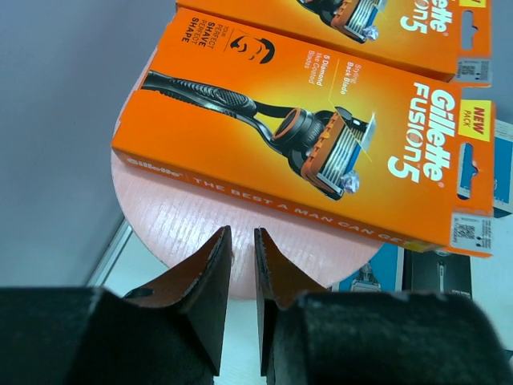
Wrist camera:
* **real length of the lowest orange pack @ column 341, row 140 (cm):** 19.1
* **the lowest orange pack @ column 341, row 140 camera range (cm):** 16.2
